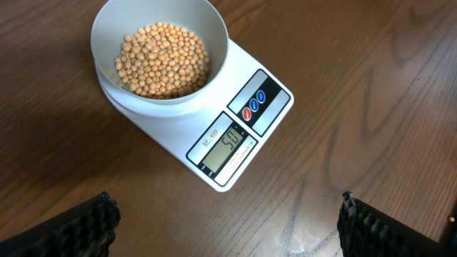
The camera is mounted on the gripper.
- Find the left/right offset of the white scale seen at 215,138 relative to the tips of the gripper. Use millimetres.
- 17 millimetres left.
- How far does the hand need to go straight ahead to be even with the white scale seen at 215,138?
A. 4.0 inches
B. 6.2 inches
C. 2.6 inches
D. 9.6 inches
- B
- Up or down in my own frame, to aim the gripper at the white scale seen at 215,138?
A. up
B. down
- B
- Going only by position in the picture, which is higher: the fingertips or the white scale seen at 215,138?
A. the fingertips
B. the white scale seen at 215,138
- B
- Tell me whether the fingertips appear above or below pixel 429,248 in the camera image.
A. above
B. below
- A
